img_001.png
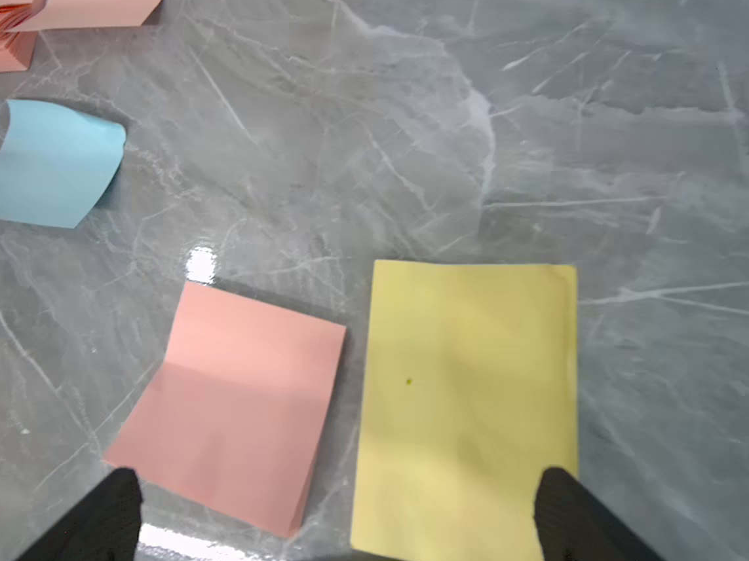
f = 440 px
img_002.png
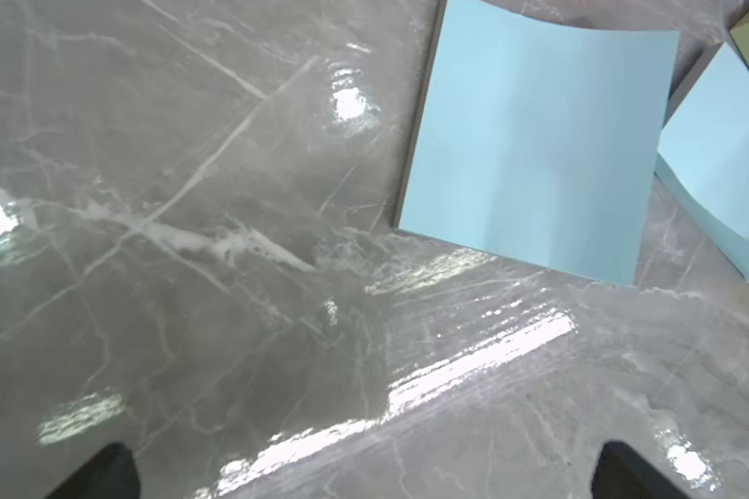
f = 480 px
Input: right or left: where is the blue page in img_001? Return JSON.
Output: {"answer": "left"}
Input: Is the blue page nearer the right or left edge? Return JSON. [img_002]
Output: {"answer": "right"}
